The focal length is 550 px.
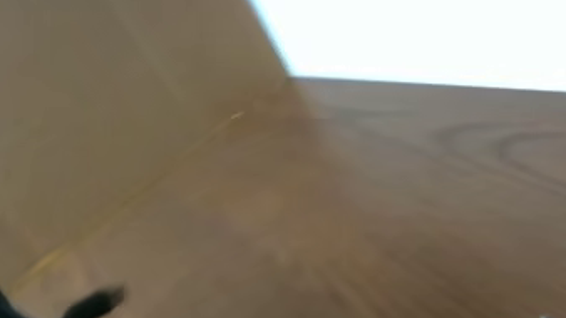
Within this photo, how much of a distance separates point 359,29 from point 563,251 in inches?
20.48

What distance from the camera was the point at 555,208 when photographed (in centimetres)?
47.7

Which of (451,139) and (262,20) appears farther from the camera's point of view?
(262,20)

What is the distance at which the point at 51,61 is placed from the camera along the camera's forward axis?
3.034 feet

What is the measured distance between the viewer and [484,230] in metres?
0.497

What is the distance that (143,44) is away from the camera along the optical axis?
3.257 feet

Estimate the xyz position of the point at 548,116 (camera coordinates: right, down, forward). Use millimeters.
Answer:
(287, -45, 593)

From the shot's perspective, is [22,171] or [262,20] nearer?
[22,171]

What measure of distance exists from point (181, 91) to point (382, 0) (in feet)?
1.421

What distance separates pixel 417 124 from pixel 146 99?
1.708ft

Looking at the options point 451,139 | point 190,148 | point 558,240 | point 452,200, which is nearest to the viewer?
point 558,240

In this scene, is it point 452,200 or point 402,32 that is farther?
point 402,32

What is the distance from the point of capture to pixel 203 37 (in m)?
1.045

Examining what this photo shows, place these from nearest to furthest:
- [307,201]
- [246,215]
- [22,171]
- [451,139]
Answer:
1. [451,139]
2. [307,201]
3. [246,215]
4. [22,171]

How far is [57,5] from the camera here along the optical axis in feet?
3.010

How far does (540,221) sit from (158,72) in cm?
73.8

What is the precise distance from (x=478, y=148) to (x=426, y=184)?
0.073 meters

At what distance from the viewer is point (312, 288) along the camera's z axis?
0.549 meters

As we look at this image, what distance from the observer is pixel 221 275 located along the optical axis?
0.653m

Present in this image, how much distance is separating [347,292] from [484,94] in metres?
0.336

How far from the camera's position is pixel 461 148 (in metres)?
0.627

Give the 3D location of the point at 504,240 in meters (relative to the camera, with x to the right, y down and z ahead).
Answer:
(0.195, 0.072, 0.474)

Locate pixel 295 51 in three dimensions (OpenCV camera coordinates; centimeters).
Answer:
(2.4, -20.7, 107.2)
